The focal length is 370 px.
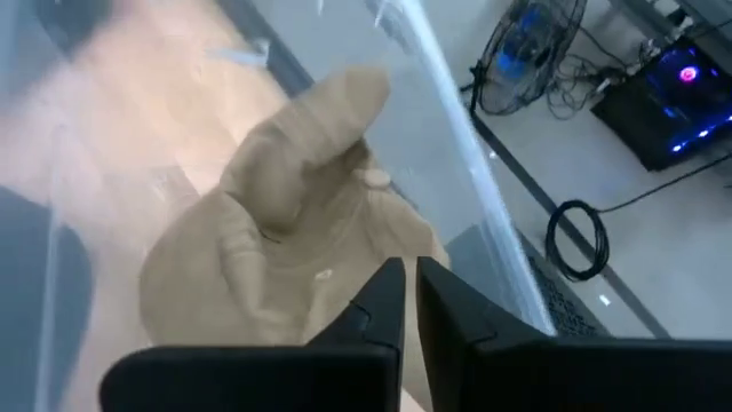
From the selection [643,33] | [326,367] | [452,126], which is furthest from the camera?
[643,33]

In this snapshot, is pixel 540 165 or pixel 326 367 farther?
pixel 540 165

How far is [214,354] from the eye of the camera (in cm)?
3.6

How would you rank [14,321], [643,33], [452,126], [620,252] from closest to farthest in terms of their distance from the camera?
[452,126]
[14,321]
[620,252]
[643,33]

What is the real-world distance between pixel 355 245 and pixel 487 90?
167.9 cm

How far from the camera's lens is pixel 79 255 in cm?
23.4

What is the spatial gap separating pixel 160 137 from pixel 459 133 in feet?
0.750

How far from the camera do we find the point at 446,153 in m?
0.191

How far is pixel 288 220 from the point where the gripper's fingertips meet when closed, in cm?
10.1

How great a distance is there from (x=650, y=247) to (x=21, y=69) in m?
2.093

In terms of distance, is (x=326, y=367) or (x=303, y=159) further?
(x=303, y=159)

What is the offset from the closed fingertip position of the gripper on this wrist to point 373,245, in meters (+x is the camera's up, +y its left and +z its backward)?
(0.000, 0.008, -0.081)

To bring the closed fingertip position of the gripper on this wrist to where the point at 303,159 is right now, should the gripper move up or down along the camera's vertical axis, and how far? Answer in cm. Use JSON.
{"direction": "up", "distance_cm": 4.4}

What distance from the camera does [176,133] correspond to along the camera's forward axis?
0.949ft

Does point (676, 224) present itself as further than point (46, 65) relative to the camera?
Yes

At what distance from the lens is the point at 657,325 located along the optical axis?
1.476 m

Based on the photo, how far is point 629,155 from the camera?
6.255 ft

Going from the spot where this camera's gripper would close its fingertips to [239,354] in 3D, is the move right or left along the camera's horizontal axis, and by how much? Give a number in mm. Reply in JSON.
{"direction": "left", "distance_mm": 23}

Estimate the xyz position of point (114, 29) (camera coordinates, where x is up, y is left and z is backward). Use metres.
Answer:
(0.152, 0.215, -0.311)

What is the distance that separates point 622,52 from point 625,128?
0.508 metres

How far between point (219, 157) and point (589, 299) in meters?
1.560

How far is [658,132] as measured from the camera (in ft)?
6.017

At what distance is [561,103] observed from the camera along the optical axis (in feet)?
6.295

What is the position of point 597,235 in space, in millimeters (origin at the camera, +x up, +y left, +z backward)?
(-114, -987, -1582)

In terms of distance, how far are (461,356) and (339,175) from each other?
0.493ft

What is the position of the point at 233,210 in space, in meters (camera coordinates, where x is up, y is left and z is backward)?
(-0.001, 0.066, -0.183)

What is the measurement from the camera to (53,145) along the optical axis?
0.845ft
